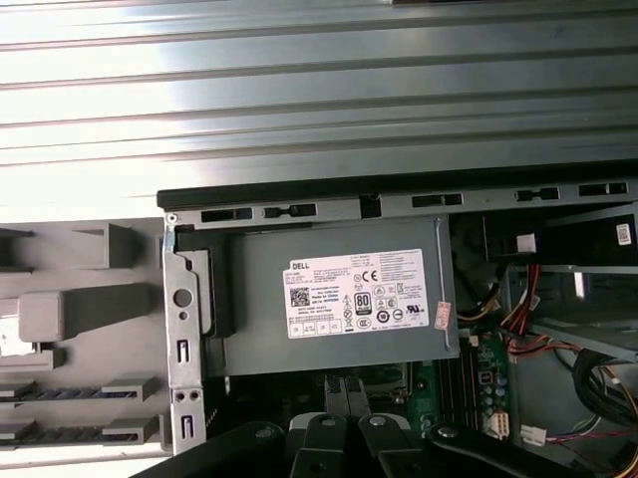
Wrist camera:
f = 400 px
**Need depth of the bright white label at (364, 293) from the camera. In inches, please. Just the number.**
9

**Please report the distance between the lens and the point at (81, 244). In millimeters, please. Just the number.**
368

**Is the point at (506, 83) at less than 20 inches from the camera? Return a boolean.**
true

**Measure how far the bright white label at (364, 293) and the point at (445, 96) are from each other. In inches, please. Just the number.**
10

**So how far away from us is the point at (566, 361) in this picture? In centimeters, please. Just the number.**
37

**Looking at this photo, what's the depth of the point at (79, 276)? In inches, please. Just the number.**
14

